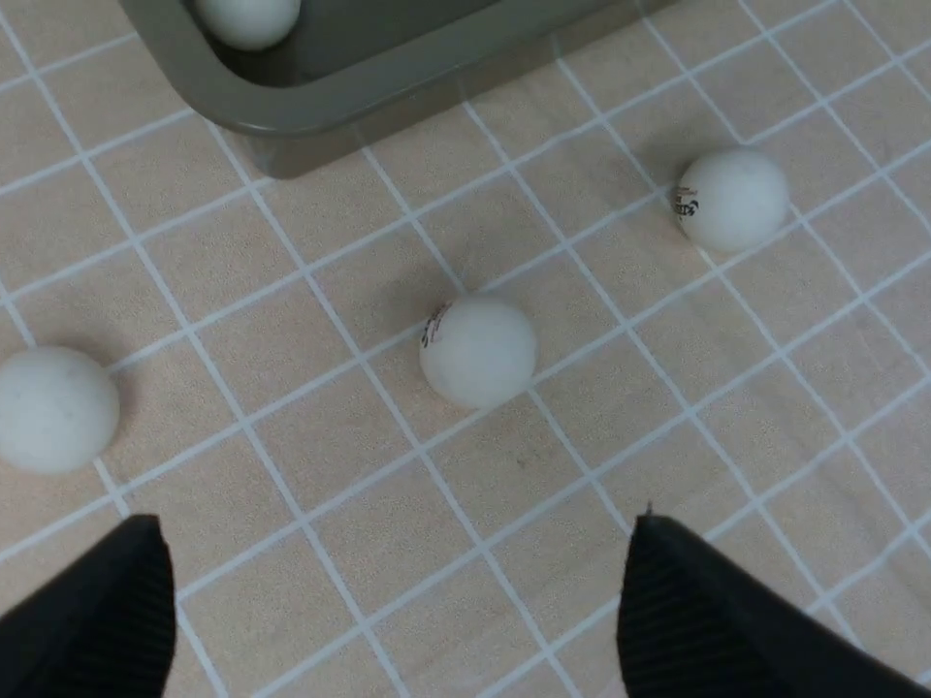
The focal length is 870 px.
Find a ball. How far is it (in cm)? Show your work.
Position in the image: (51, 394)
Edge pixels: (49, 346), (49, 473)
Size in pixels = 473 - 346 = 127 px
True size ≈ 3.8 cm
Distance = focal length × true size / size in pixels = 870 × 3.8 / 127 = 26.0 cm
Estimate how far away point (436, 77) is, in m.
0.25
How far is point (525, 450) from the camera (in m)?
0.31
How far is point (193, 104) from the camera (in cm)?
23.9
